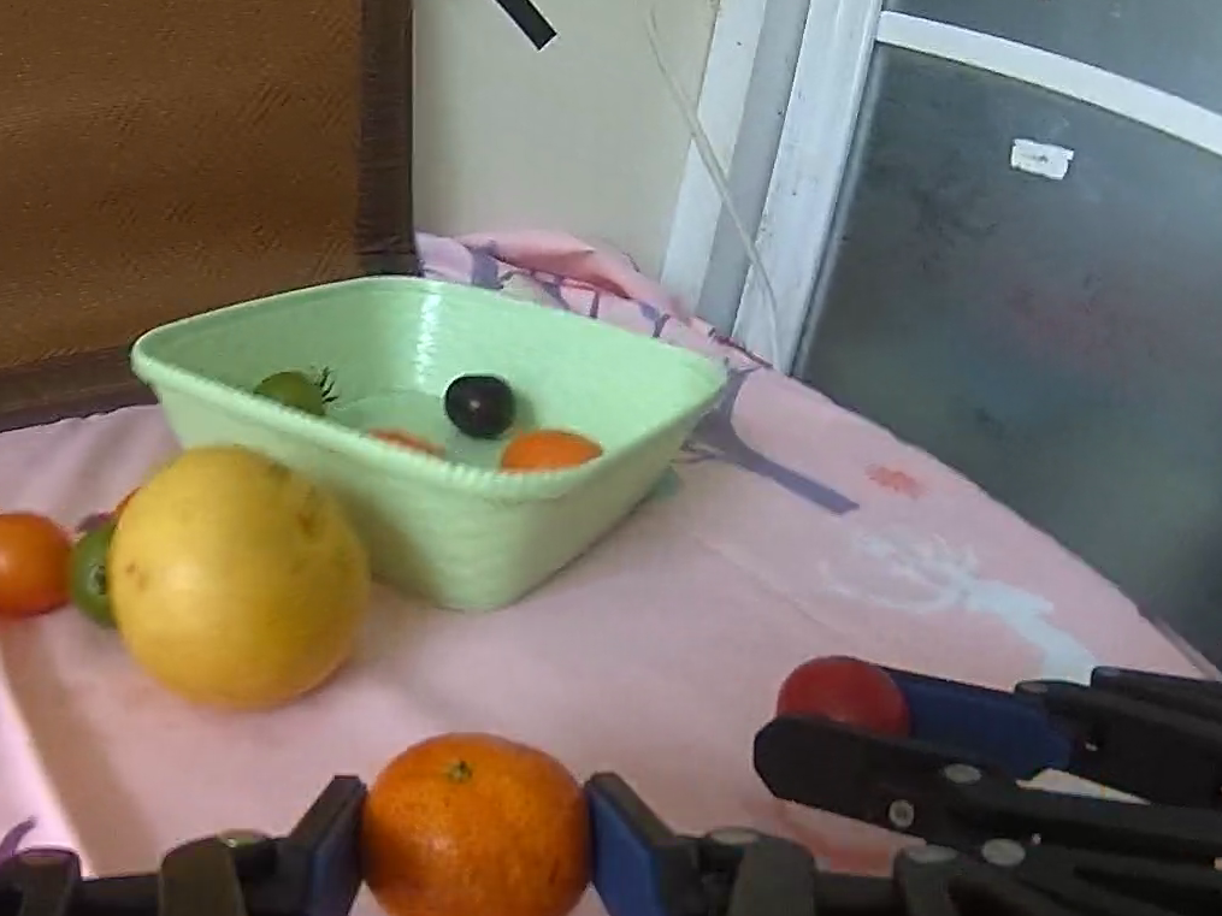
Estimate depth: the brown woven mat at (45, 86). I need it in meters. Around 0.342 meters.
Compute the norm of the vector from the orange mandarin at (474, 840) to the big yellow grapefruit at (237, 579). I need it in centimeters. About 9.0 centimeters, straight-line.
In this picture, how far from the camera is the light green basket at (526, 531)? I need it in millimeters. It's roughly 245 millimeters from the lens.
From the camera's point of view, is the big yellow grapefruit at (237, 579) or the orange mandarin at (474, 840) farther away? That would be the big yellow grapefruit.
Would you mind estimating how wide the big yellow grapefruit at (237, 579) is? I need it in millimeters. Around 63 millimeters, I'd say.
